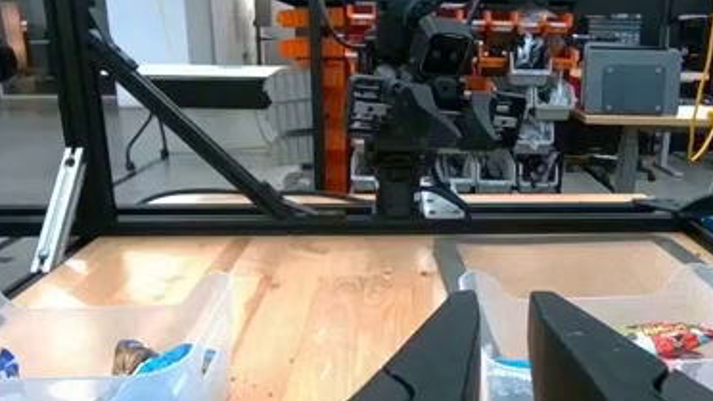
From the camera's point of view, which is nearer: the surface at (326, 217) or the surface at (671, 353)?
The surface at (671, 353) is closer.
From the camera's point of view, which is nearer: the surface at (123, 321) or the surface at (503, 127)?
The surface at (123, 321) is closer.
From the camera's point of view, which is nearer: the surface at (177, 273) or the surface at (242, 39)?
The surface at (177, 273) is closer.
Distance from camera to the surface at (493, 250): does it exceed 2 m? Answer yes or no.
no
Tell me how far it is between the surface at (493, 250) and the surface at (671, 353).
Straight line: 0.310 m.
